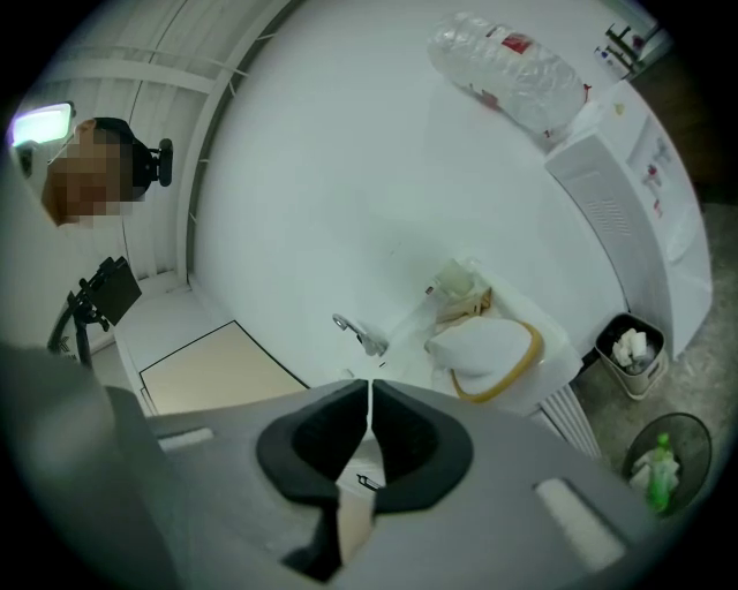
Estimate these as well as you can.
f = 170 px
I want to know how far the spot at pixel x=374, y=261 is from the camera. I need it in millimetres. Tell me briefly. About 665 mm.
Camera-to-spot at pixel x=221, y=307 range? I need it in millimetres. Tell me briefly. Roughly 1353 mm from the viewpoint.
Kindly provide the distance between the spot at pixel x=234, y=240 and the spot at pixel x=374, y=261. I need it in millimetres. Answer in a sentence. They're about 1013 mm apart.
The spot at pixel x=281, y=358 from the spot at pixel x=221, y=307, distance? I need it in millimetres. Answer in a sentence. The distance is about 856 mm.
